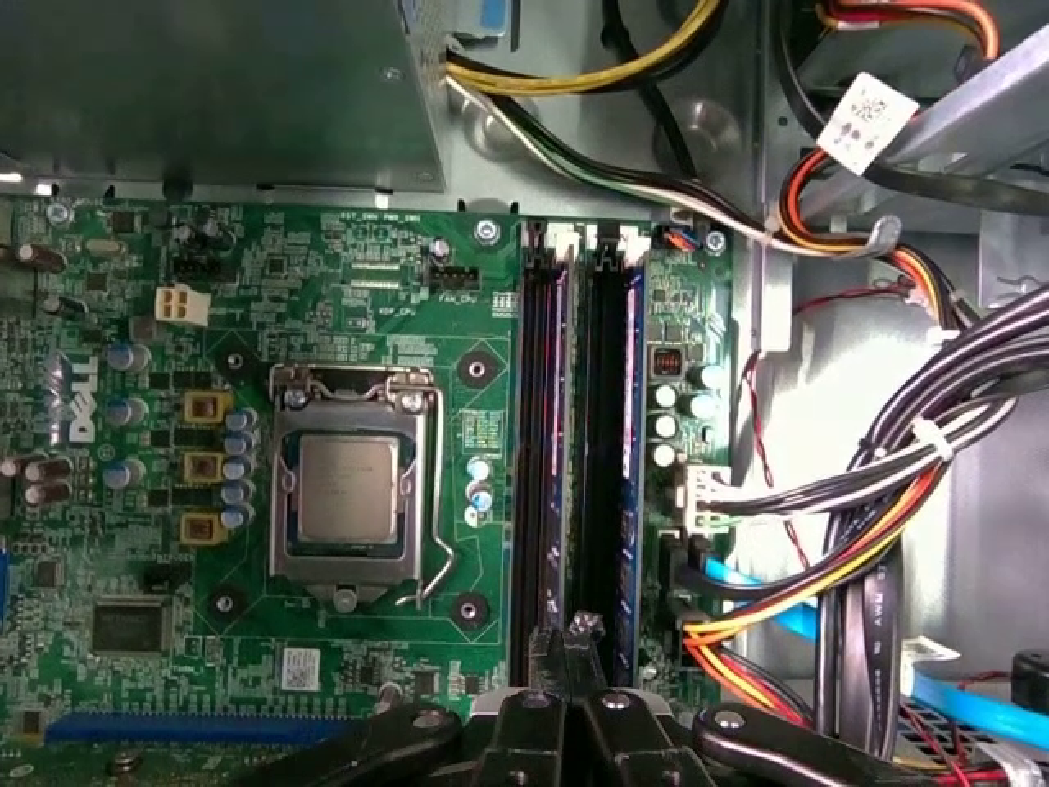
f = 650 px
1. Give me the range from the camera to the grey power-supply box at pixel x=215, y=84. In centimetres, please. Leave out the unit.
14.5
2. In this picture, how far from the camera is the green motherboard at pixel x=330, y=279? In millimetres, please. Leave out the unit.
203
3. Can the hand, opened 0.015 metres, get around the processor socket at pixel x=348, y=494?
No.
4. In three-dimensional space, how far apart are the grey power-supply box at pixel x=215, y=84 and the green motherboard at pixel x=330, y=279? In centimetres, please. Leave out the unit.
6.7
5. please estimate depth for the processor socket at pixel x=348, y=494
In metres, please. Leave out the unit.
0.196
